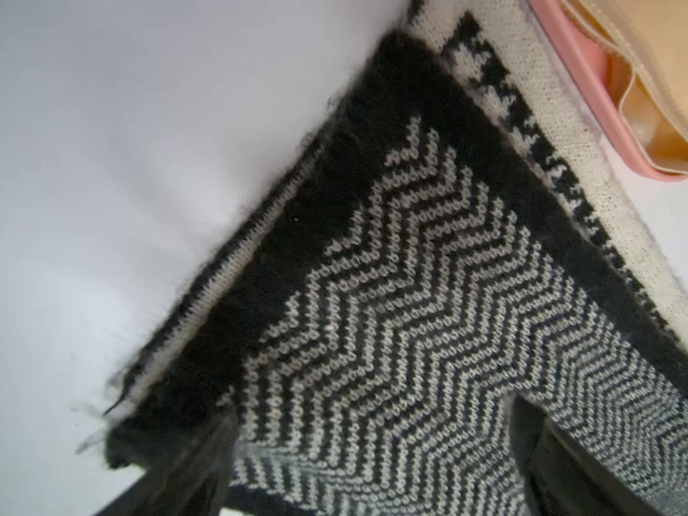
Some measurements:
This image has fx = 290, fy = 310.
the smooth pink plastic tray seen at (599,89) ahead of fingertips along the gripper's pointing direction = 8cm
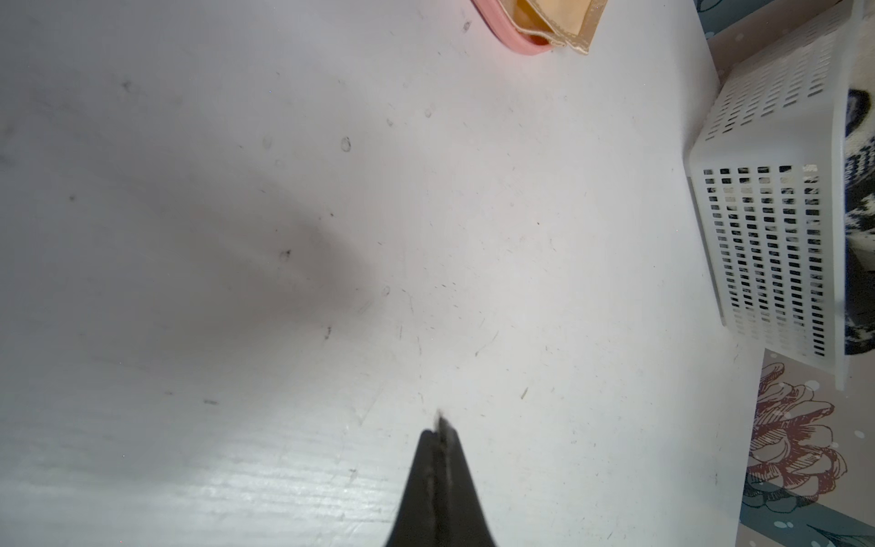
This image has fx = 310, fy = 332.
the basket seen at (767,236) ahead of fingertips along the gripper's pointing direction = 22cm
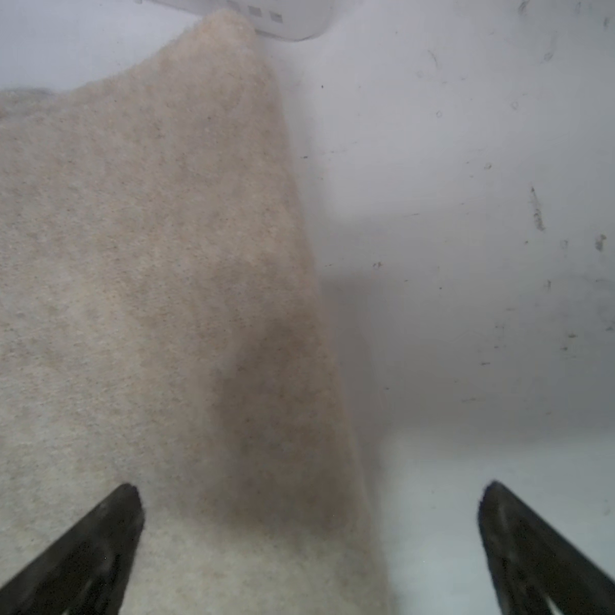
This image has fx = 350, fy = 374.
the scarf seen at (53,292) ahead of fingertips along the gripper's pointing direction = 7cm
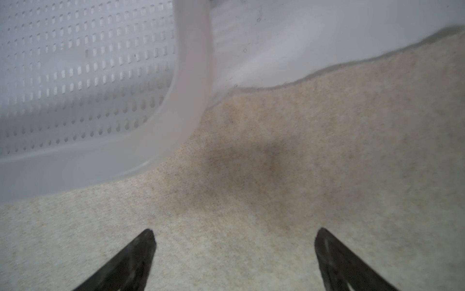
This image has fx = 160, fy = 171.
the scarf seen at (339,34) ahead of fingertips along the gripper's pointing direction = 13cm
